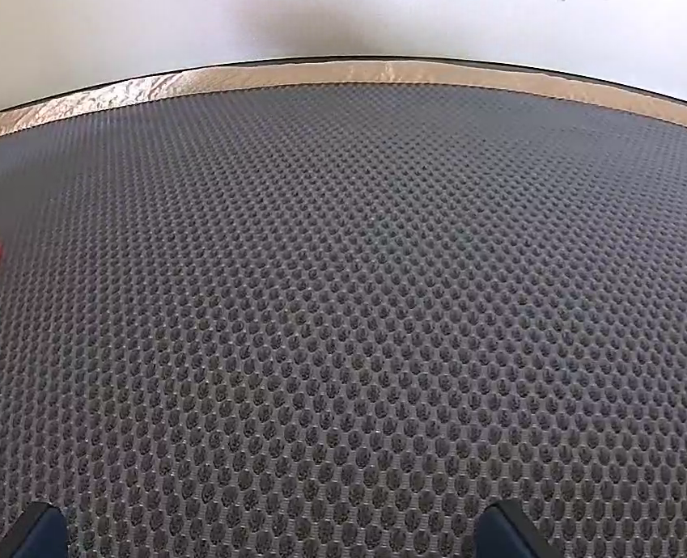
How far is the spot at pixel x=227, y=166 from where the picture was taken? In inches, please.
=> 10.2 inches
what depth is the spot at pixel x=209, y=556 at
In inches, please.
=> 4.4 inches
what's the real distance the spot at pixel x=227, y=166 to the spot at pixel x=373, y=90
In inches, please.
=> 5.1 inches
